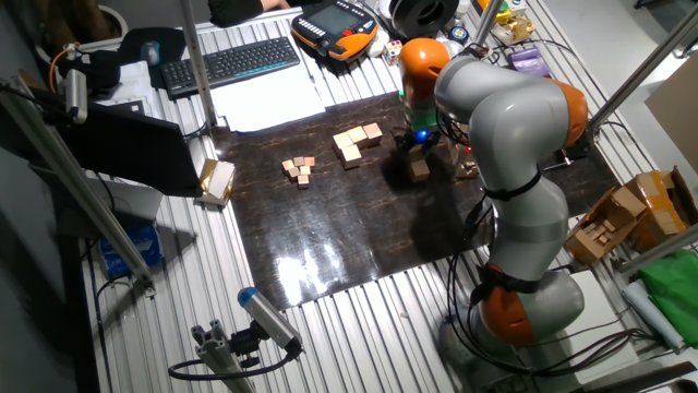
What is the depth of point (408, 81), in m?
1.21
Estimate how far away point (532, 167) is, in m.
0.87
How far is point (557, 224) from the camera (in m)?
0.91
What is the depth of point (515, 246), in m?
0.93
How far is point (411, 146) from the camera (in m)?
1.47
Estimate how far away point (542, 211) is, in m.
0.89
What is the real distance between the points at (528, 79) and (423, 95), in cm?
33.2
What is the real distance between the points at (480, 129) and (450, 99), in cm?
18.2
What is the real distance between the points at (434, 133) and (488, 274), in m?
0.58
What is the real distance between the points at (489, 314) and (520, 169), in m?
0.30
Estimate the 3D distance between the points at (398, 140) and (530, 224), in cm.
60.9
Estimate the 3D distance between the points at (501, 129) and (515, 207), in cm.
15.7
